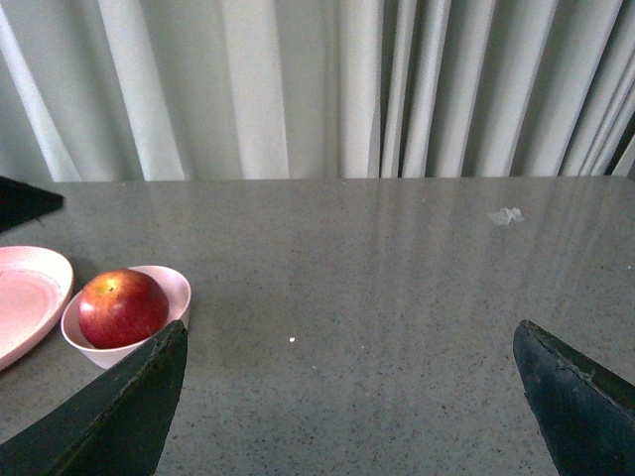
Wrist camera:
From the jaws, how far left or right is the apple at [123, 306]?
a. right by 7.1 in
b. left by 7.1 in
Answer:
b
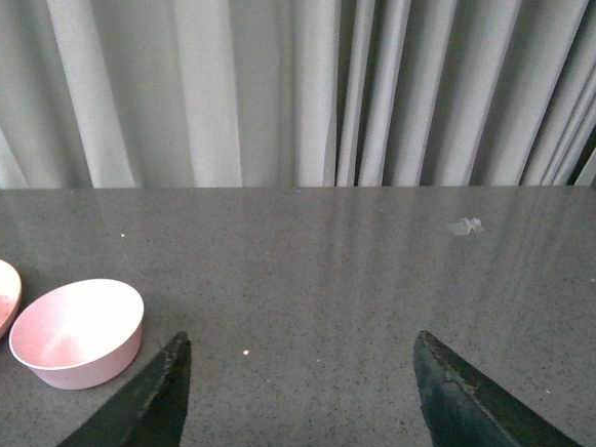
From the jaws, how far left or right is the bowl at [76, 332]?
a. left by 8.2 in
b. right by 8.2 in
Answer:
a
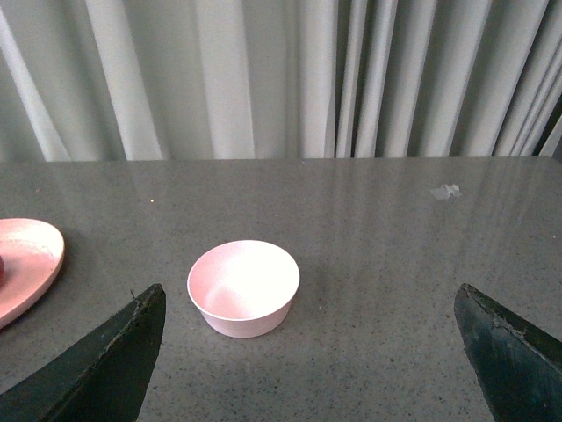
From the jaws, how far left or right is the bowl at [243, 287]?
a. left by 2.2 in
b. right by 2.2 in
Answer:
a
